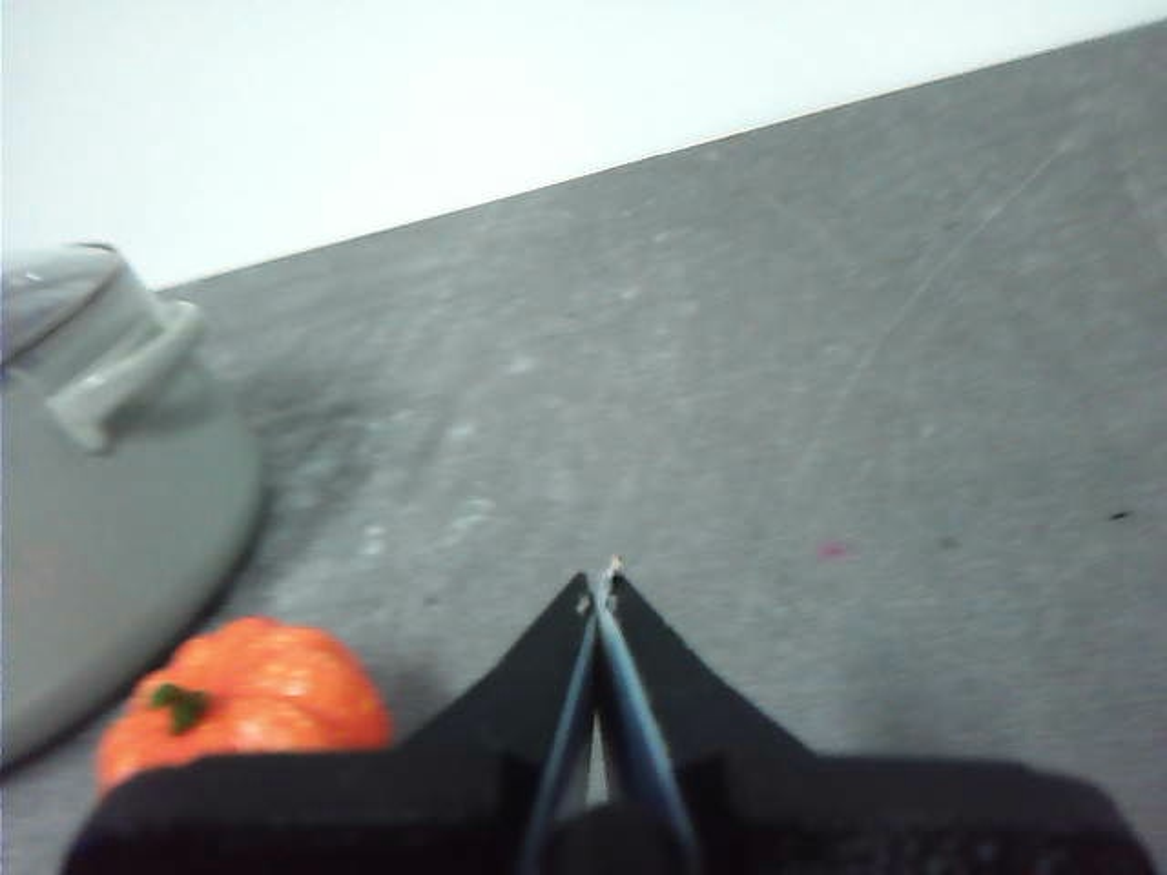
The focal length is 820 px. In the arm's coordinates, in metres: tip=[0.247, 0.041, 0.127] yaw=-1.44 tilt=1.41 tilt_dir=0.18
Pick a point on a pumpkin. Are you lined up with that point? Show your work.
Pumpkin: at (243, 708)
Going straight down, the gripper lands: below the image
Error right in the image ≈ -0.124 m
Error up in the image ≈ 0.062 m
Image right, in the arm's axes = (cos(yaw), sin(yaw)) = (cos(-1.44), sin(-1.44)) = (0.130, -0.991)
Image up, in the arm's axes = (-sin(yaw), cos(yaw)) = (0.991, 0.130)
Move = error right · image right + error up · image up = -0.124 · (0.130, -0.991) + 0.062 · (0.991, 0.130) = (0.045, 0.131) m
Target = tip + move = (0.247, 0.041) + (0.045, 0.131) = (0.292, 0.172) m
Length of the move = √(0.045² + 0.131²) = 0.139 m
Lined up (within 0.02 m)? 0.139 ≥ 0.02, so no
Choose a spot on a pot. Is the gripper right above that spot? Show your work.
Pot: at (101, 494)
Going straight down, the gripper lands: below the image
Error right in the image ≈ -0.199 m
Error up in the image ≈ 0.148 m
Image right, in the arm's axes = (cos(yaw), sin(yaw)) = (cos(-1.44), sin(-1.44)) = (0.130, -0.991)
Image up, in the arm's axes = (-sin(yaw), cos(yaw)) = (0.991, 0.130)
Move = error right · image right + error up · image up = -0.199 · (0.130, -0.991) + 0.148 · (0.991, 0.130) = (0.121, 0.216) m
Target = tip + move = (0.247, 0.041) + (0.121, 0.216) = (0.368, 0.257) m
Length of the move = √(0.121² + 0.216²) = 0.248 m
Lined up (within 0.02 m)? 0.248 ≥ 0.02, so no
